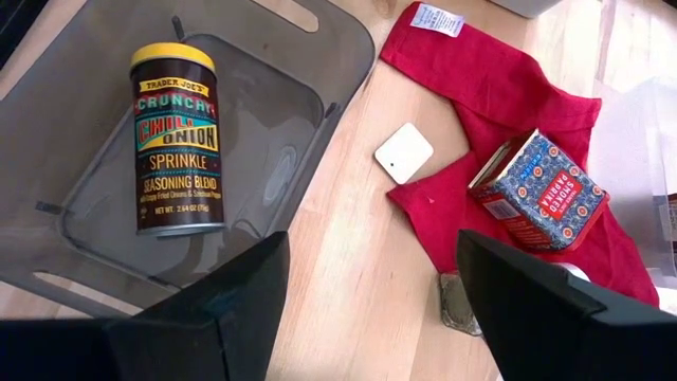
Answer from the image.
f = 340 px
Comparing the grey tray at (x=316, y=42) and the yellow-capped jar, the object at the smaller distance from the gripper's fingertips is the yellow-capped jar.
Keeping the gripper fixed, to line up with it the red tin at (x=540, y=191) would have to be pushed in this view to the left.
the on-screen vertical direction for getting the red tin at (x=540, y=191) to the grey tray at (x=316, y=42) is up
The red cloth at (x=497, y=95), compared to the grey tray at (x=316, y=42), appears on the right side in the image.
